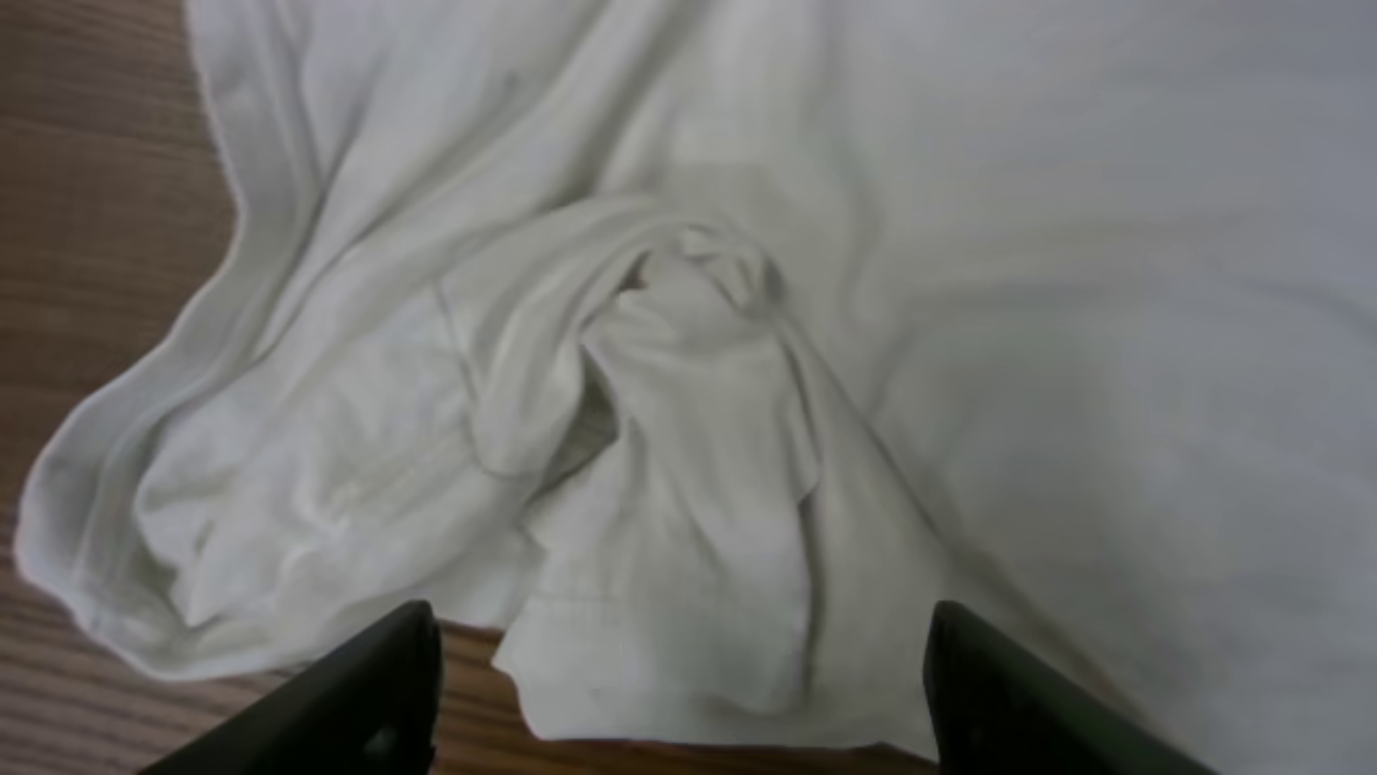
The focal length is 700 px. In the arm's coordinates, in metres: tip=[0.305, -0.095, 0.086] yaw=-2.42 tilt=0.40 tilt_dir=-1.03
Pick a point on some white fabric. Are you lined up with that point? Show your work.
White fabric: at (661, 244)
Where the gripper would land: (660, 494)
Error right in the image ≈ 0.001 m
Error up in the image ≈ 0.066 m
Image right, in the arm's axes = (cos(yaw), sin(yaw)) = (cos(-2.42), sin(-2.42)) = (-0.751, -0.661)
Image up, in the arm's axes = (-sin(yaw), cos(yaw)) = (0.661, -0.751)
Move = error right * image right + error up * image up = 0.001 * (-0.751, -0.661) + 0.066 * (0.661, -0.751) = (0.043, -0.050) m
Target = tip + move = (0.305, -0.095) + (0.043, -0.050) = (0.348, -0.145) m
Length of the move = sqrt(0.043^2 + (-0.050)^2) = 0.066 m
Lined up (within 0.02 m)? 0.066 >= 0.02, so no
